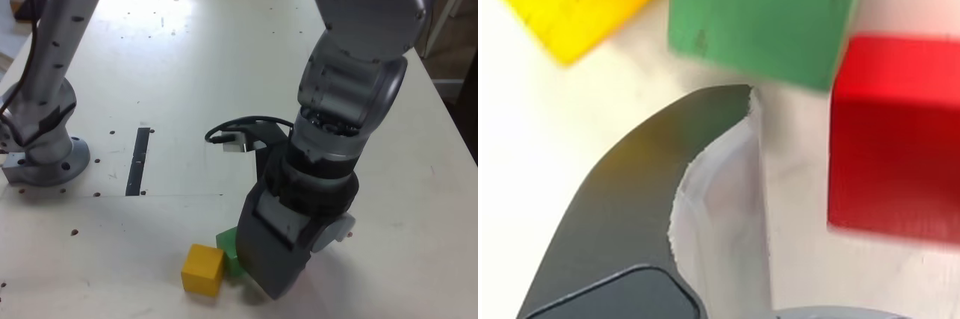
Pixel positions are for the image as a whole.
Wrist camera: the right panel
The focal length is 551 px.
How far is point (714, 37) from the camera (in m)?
0.12
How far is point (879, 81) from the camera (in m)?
0.12
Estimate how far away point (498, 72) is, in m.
0.20
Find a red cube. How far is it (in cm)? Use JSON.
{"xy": [921, 136], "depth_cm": 12.1}
